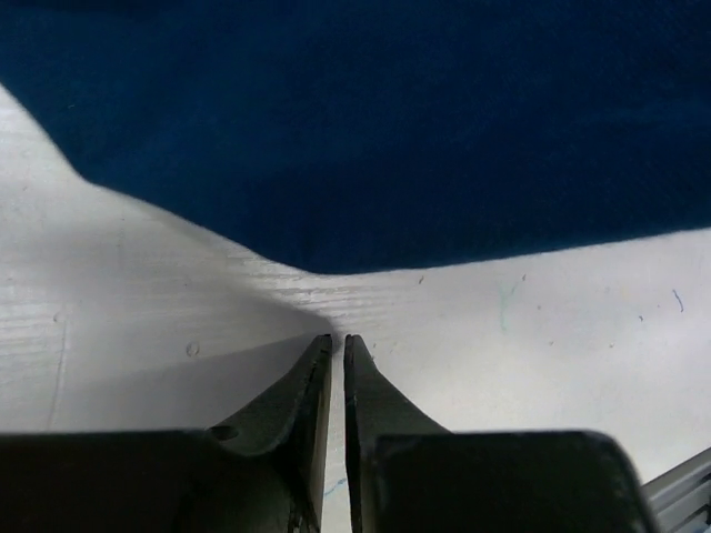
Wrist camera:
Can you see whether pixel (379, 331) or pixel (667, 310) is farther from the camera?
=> Pixel (667, 310) is further away.
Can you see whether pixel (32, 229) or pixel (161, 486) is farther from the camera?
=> Pixel (32, 229) is further away.
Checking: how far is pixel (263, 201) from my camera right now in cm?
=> Pixel (263, 201) sits about 13.0cm away.
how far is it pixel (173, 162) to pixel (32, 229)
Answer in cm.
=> Just about 3.7cm.
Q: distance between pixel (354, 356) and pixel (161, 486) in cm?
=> 9.1cm or so.
